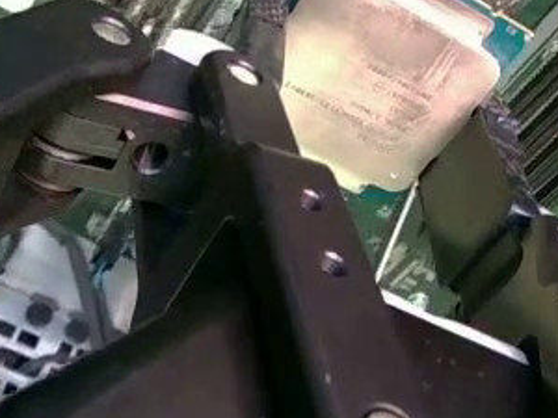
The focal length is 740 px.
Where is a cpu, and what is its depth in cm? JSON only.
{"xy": [400, 56], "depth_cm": 14.2}
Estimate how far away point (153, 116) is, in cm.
10.2
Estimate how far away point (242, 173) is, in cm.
8.9
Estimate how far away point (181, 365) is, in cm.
6.6
